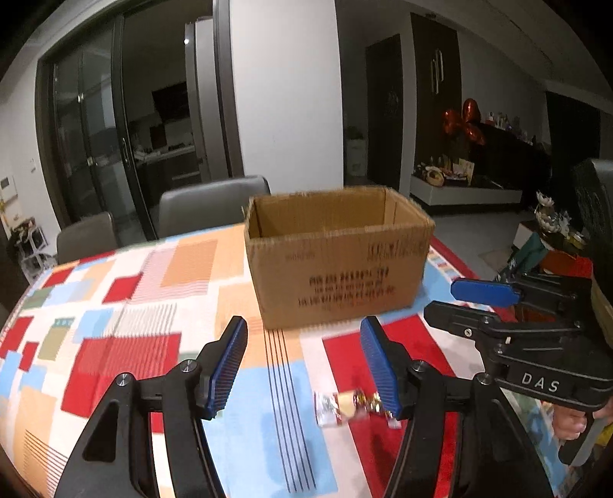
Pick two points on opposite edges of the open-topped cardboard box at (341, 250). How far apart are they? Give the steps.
Actual size ≈ 20.5 cm
Edge pixels: (335, 189), (348, 319)
Size in the image = sqrt((348 - 335)^2 + (319 - 189)^2) = 131 px
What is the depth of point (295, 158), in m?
1.271
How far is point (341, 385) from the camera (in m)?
0.256
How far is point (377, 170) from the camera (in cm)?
303.8
